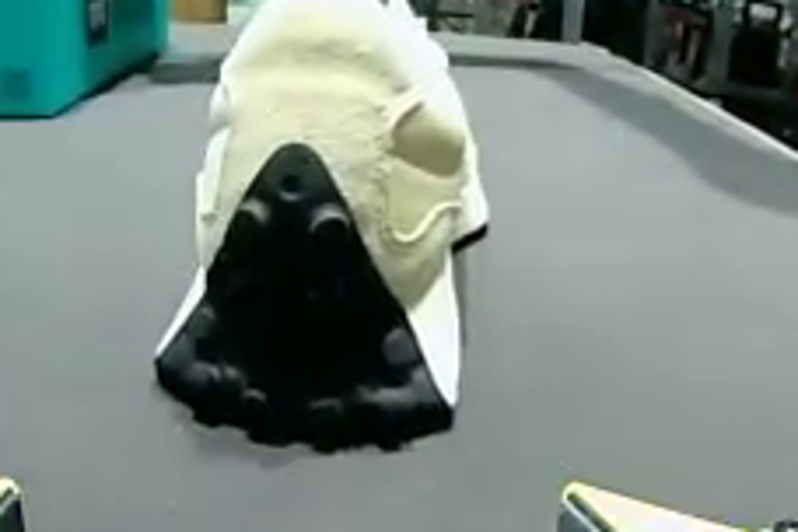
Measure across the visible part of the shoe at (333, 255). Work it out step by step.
Actual size ≈ 12.0 cm
Edge pixels: (294, 439), (388, 4)
Size in the image = √((388 - 294)² + (439 - 4)²) = 445 px
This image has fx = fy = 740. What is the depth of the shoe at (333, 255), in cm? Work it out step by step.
Distance = focal length × actual size / size in the image = 740 × 12.0 / 445 = 20.0 cm
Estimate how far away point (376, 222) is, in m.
0.183
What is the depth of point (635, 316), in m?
0.277
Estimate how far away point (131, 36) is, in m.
0.707
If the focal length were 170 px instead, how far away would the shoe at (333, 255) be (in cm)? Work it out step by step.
Distance = focal length × actual size / size in the image = 170 × 12.0 / 445 = 4.6 cm
